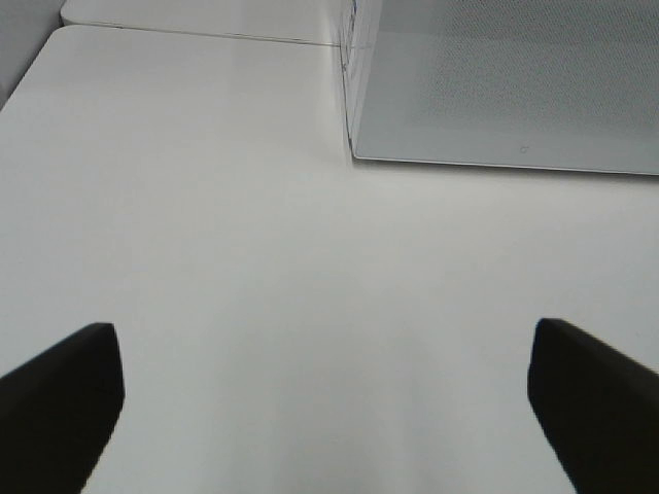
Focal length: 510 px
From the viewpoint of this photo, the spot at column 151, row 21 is 68.8 centimetres away.
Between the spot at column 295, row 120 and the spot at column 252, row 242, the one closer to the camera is the spot at column 252, row 242.
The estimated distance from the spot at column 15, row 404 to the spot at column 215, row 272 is 34.6 centimetres.
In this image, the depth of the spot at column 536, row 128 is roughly 49.2 centimetres.
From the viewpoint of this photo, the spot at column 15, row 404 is 8.3 centimetres away.
